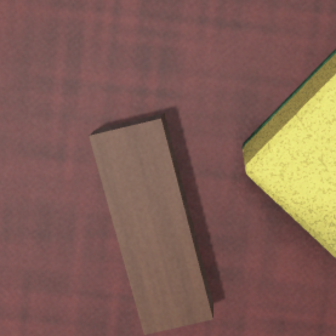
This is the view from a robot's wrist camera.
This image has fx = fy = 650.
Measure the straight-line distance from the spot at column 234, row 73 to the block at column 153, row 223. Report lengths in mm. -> 59 mm.
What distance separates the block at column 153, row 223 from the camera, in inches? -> 8.9 in.
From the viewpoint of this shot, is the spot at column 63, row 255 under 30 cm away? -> Yes.
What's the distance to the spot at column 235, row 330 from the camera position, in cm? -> 24.7 cm.
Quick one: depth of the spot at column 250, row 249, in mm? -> 239 mm.
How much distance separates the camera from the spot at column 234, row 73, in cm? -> 22.4 cm.
